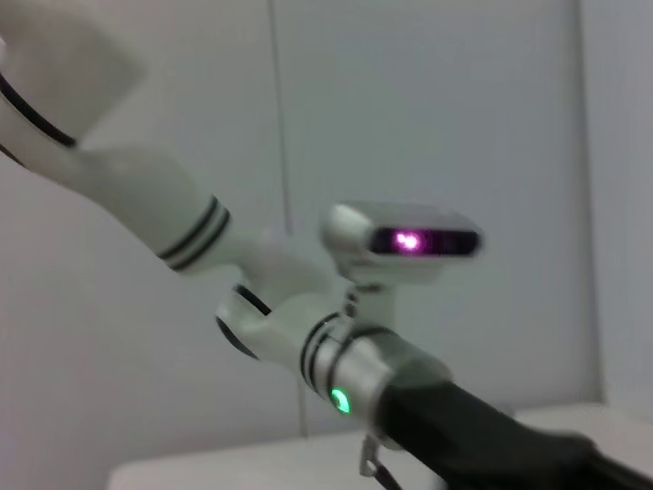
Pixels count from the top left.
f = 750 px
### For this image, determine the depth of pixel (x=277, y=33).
0.826 meters.

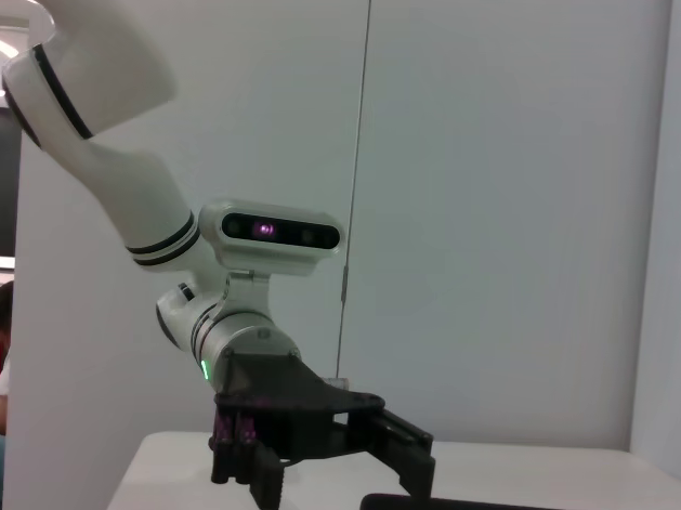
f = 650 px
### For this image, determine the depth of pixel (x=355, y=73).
0.764 meters.

